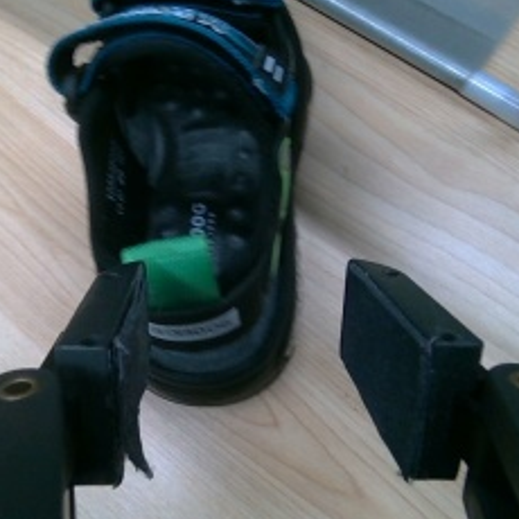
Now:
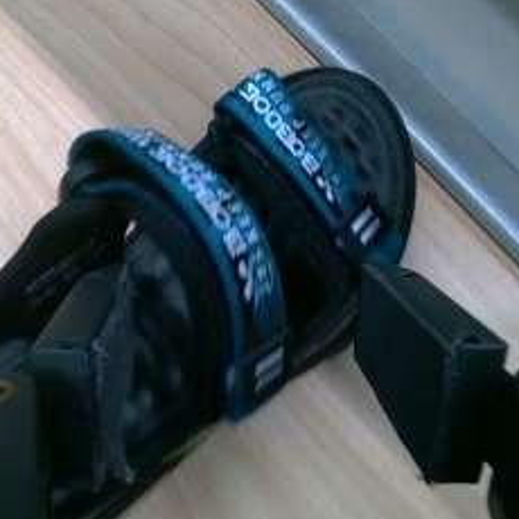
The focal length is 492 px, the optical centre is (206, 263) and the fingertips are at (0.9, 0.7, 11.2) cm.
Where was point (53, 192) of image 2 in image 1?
[41, 122]
